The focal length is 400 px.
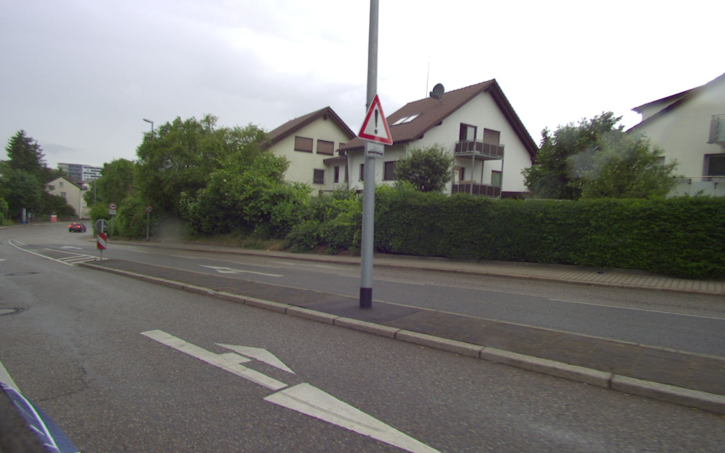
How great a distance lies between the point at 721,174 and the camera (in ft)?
58.9

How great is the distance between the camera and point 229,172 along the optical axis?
2633 cm

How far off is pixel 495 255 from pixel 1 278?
15257 mm

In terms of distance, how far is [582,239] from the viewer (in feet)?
41.4

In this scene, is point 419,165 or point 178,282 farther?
point 419,165

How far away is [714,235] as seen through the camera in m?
10.5

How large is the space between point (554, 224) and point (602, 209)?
55.7 inches

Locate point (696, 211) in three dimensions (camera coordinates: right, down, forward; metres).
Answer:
(8.84, -0.38, 10.74)

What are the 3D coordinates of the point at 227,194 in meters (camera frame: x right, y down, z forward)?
(-8.56, -1.99, 25.30)

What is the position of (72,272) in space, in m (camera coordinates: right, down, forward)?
(-9.10, 1.41, 12.57)

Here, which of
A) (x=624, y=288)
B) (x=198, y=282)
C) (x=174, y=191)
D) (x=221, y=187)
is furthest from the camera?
(x=174, y=191)

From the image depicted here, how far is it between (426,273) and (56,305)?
9.91 meters

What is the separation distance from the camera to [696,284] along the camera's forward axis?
1008cm

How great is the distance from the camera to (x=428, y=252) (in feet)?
53.5

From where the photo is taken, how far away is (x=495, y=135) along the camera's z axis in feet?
103

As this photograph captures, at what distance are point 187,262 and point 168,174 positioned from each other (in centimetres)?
1686

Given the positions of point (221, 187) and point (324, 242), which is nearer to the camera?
point (324, 242)

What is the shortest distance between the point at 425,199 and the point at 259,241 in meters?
11.8

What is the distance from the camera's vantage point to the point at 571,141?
71.5 feet

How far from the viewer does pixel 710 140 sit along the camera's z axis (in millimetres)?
19692

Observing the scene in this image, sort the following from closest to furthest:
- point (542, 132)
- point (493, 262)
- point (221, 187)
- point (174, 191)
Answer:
point (493, 262) < point (542, 132) < point (221, 187) < point (174, 191)

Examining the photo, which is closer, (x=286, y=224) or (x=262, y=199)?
(x=286, y=224)

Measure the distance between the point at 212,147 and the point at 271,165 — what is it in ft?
13.8
